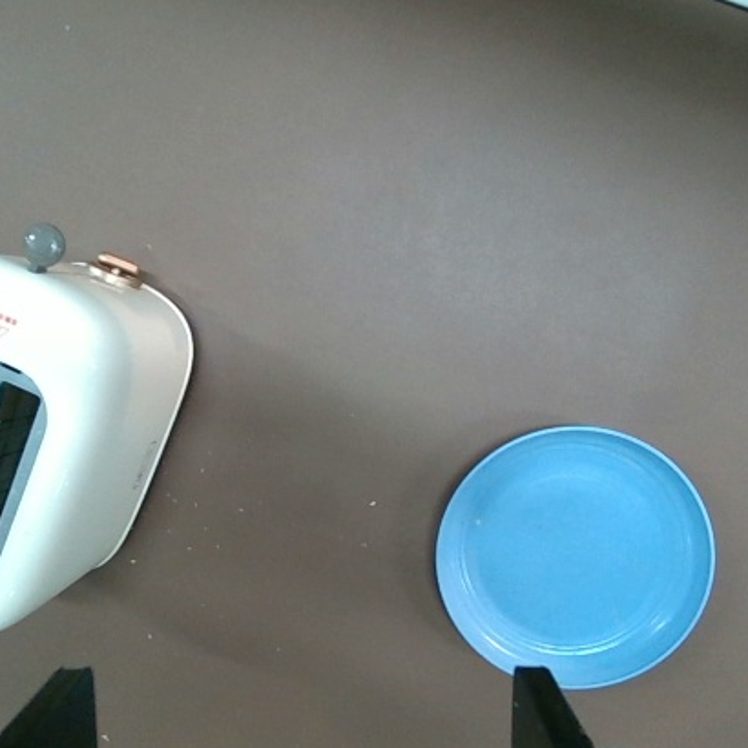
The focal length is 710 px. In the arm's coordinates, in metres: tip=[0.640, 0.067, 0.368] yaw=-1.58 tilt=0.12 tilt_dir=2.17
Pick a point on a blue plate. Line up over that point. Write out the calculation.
Blue plate: at (575, 555)
Spot straight below the gripper: (386, 418)
Gap right in the image ≈ 0.142 m
Gap up in the image ≈ -0.106 m
Image right, in the arm's axes = (cos(yaw), sin(yaw)) = (cos(-1.58), sin(-1.58)) = (-0.009, -1.000)
Image up, in the arm's axes = (-sin(yaw), cos(yaw)) = (1.000, -0.009)
Move = gap right × image right + gap up × image up = 0.142 × (-0.009, -1.000) + (-0.106) × (1.000, -0.009) = (-0.107, -0.141) m
Goal = tip + move = (0.640, 0.067) + (-0.107, -0.141) = (0.533, -0.074) m
Distance to move = √((-0.107)² + (-0.141)²) = 0.177 m
Lined up to begin with (within 0.02 m)? 0.177 ≥ 0.02, so no
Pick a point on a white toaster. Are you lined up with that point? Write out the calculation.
White toaster: at (10, 444)
Spot straight below the gripper: (386, 418)
Gap right in the image ≈ -0.220 m
Gap up in the image ≈ 0.008 m (measured in the arm's xy plane; from this camera angle, the point appears below the landing spot)
Image right, in the arm's axes = (cos(yaw), sin(yaw)) = (cos(-1.58), sin(-1.58)) = (-0.009, -1.000)
Image up, in the arm's axes = (-sin(yaw), cos(yaw)) = (1.000, -0.009)
Move = gap right × image right + gap up × image up = -0.220 × (-0.009, -1.000) + 0.008 × (1.000, -0.009) = (0.010, 0.220) m
Goal = tip + move = (0.640, 0.067) + (0.010, 0.220) = (0.650, 0.287) m
Distance to move = √(0.010² + 0.220²) = 0.220 m
Lined up (within 0.02 m)? 0.220 ≥ 0.02, so no
